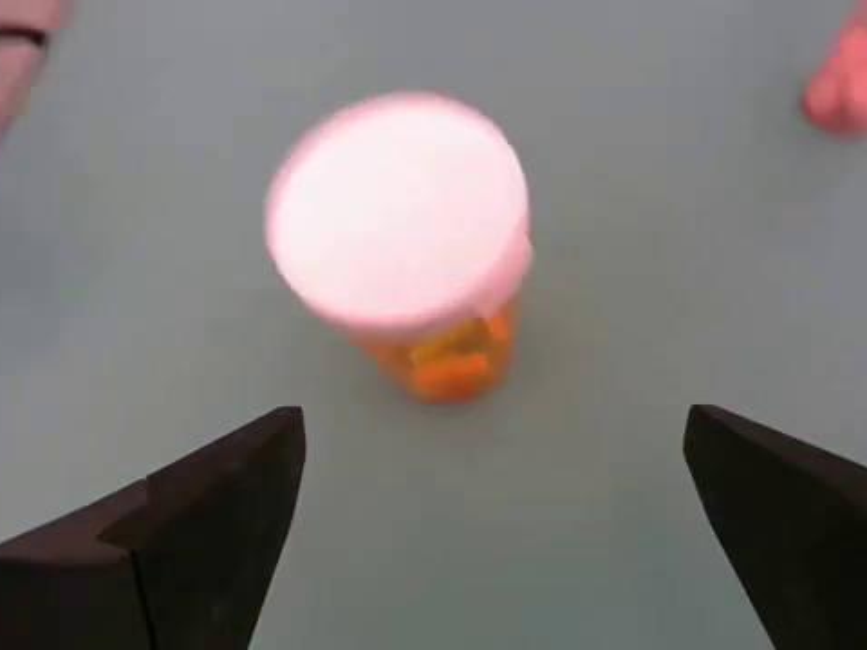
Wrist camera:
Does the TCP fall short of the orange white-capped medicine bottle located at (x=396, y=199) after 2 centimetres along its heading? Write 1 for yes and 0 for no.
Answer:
0
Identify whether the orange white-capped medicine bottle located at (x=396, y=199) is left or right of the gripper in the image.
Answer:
Left
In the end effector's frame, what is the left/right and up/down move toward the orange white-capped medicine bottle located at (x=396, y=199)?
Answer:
1.8 centimetres to the left, 4.1 centimetres up
